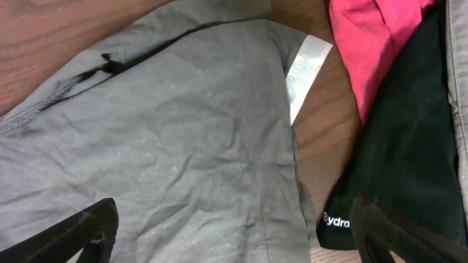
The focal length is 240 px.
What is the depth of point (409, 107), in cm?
22.6
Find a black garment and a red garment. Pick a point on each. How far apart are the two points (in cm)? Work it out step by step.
Black garment: pixel (400, 172), depth ≈ 23.9 cm
Red garment: pixel (374, 24), depth ≈ 22.7 cm
Gap in the image plane ≈ 14.9 cm
Depth gap = 23.9 - 22.7 = 1.2 cm
Straight-line distance = √(gap in the image plane² + depth gap²) = √(14.9² + 1.2²) = 14.9 cm
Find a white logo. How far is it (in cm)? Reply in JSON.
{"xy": [340, 223], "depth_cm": 25.4}
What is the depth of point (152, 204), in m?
0.266
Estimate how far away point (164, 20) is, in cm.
23.7
